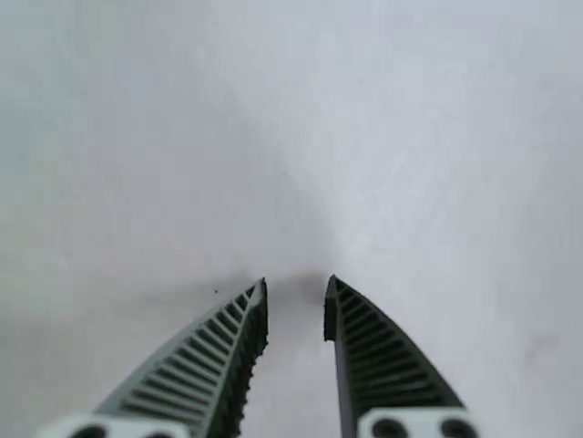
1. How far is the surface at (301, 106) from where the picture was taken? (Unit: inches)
Looks like 4.7 inches.
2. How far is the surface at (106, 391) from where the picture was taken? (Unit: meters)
I'd estimate 0.122 meters.
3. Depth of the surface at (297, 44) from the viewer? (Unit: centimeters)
About 11.8 centimeters from the camera.
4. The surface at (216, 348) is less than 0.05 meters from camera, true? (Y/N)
N
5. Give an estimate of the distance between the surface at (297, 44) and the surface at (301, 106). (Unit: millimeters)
Close to 17 millimeters.
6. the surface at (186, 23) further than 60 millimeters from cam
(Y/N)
Y
